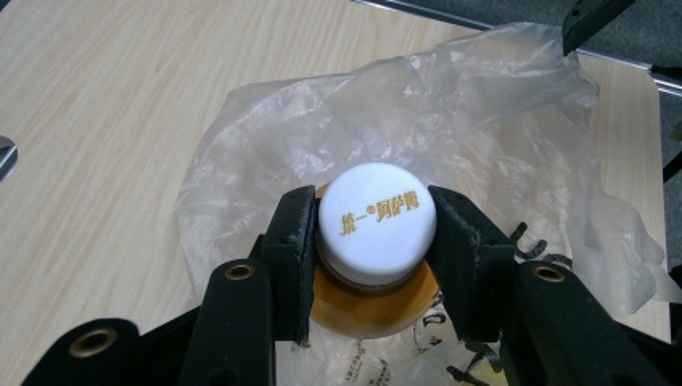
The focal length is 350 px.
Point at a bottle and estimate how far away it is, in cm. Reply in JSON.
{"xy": [375, 287], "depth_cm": 9.3}
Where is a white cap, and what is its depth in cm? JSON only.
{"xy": [377, 208], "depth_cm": 9.1}
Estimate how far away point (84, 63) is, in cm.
30.6
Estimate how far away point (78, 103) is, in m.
0.29
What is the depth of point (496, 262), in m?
0.07
